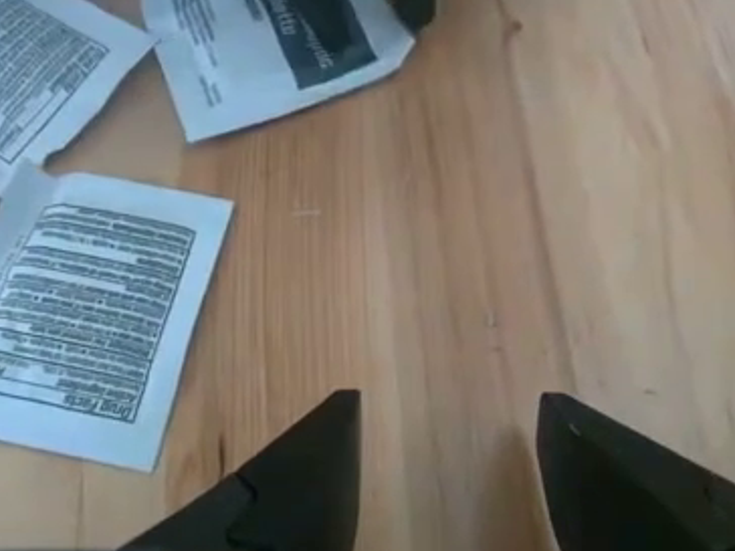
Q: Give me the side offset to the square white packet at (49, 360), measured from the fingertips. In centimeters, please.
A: 7.8 centimeters to the left, more or less.
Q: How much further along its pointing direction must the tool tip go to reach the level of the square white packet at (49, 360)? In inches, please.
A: The square white packet at (49, 360): 0.7 inches.
